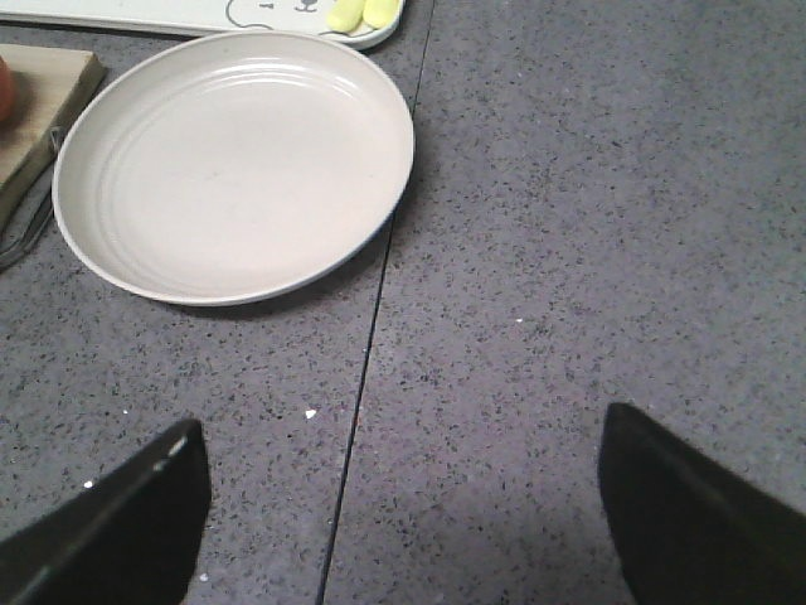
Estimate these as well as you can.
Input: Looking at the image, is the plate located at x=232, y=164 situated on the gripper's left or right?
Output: left
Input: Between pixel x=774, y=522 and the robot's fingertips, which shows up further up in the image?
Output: The robot's fingertips
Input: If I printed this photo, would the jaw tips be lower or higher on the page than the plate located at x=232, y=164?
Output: Lower
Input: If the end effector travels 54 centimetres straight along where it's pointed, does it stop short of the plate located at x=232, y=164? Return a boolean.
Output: False
